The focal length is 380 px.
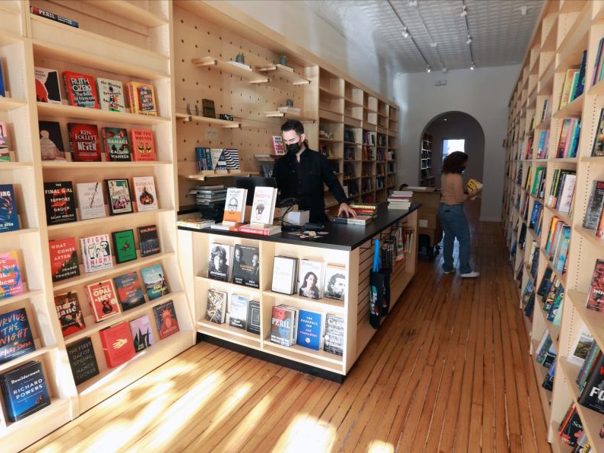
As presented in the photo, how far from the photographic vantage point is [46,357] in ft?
7.83

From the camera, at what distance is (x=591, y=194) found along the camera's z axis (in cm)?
184

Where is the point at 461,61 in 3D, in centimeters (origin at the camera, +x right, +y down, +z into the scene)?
(379, -390, 895)

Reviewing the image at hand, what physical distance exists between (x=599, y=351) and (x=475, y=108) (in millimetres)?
9239

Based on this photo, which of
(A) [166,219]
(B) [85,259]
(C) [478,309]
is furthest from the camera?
(C) [478,309]

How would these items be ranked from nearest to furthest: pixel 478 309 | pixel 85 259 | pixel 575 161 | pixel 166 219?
pixel 575 161
pixel 85 259
pixel 166 219
pixel 478 309

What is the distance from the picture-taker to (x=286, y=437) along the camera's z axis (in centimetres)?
221

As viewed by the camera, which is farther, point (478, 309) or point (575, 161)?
point (478, 309)

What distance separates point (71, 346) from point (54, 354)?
178mm

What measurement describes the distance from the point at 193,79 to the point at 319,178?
4.99 ft

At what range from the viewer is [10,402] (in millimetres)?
2162

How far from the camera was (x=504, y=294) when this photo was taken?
4466mm

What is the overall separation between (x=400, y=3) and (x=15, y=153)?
18.6ft

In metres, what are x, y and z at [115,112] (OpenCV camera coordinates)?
(-1.22, -0.75, 2.55)

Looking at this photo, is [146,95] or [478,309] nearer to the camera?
[146,95]

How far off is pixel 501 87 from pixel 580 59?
7824 mm

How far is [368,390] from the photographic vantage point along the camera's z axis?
8.67 feet

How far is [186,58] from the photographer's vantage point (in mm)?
3468

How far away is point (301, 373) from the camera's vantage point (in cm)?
287

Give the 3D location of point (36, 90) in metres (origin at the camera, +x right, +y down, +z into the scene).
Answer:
(-1.55, -0.80, 2.28)

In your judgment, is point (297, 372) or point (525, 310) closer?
point (297, 372)

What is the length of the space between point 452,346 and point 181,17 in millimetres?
3700

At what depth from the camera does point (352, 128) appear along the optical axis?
7.40 m
